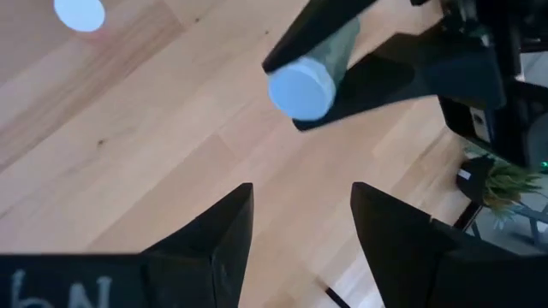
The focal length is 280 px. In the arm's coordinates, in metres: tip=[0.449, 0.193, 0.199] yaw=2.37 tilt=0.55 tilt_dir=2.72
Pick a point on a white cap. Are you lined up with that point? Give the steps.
White cap: at (299, 88)
Going straight down, the gripper lands at: (185, 139)
Gap right in the image ≈ 0.004 m
Gap up in the image ≈ 0.043 m
Image right, in the arm's axes = (cos(yaw), sin(yaw)) = (cos(2.37), sin(2.37)) = (-0.717, 0.697)
Image up, in the arm's axes = (-sin(yaw), cos(yaw)) = (-0.697, -0.717)
Move = gap right × image right + gap up × image up = 0.004 × (-0.717, 0.697) + 0.043 × (-0.697, -0.717) = (-0.033, -0.028) m
Goal = tip + move = (0.449, 0.193) + (-0.033, -0.028) = (0.416, 0.165) m
Distance to move = √((-0.033)² + (-0.028)²) = 0.043 m
Lined up (within 0.02 m)? 0.043 ≥ 0.02, so no
